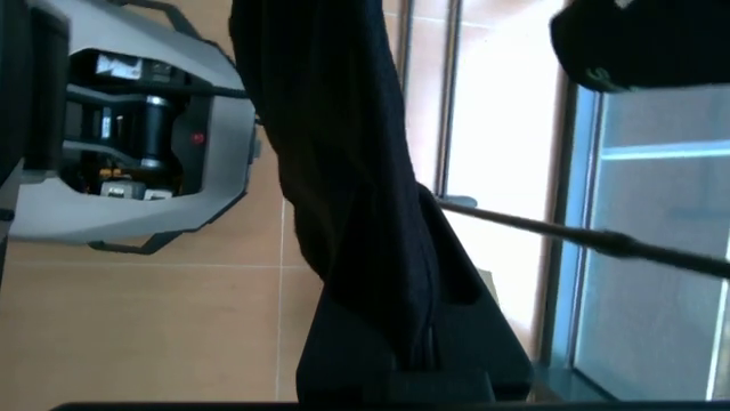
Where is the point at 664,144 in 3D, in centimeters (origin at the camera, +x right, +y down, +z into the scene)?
(89.8, -20.6, 111.3)

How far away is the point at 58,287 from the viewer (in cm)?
108.7

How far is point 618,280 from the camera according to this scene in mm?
1258

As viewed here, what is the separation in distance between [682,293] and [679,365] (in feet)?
0.653

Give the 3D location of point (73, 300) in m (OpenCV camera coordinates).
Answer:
(-0.886, 0.267, 1.100)

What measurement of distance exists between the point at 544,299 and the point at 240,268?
1129 millimetres

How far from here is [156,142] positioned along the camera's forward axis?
0.861m

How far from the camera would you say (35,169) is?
0.387 m

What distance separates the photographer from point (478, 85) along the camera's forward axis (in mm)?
1233

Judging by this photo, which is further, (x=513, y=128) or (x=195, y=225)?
(x=513, y=128)

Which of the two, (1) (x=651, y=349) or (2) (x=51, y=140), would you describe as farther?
(1) (x=651, y=349)

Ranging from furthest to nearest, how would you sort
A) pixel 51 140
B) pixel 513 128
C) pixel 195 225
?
pixel 513 128, pixel 195 225, pixel 51 140

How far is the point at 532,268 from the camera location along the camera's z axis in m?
1.385

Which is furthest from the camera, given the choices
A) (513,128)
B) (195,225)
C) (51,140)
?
(513,128)

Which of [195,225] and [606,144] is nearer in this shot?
[195,225]

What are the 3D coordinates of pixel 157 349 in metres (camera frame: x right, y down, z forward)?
(-0.663, 0.437, 1.163)

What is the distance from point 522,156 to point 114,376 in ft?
4.985

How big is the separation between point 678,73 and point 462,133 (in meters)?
0.749

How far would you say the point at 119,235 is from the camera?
0.863 m

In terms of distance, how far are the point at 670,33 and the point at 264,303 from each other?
1.157 metres

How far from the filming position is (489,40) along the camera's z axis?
3.997 feet

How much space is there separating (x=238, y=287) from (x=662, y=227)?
4.312 ft

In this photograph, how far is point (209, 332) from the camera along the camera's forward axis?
3.886 ft
